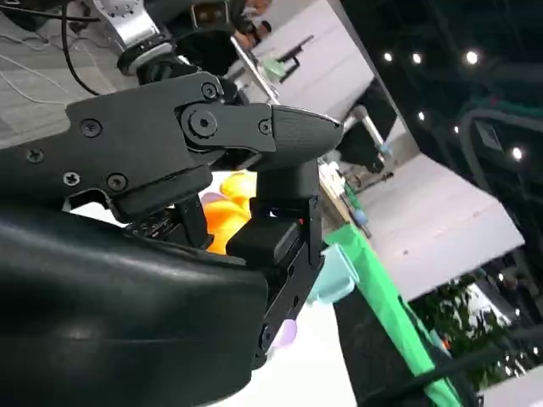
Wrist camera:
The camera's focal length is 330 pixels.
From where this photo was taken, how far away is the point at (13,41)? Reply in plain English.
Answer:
Roughly 5.2 ft.
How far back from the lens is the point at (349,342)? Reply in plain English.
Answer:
About 2.9 ft.
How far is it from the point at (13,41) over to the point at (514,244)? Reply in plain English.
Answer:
About 10.9 ft apart.
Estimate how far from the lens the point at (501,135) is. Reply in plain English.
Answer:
Approximately 11.8 ft.
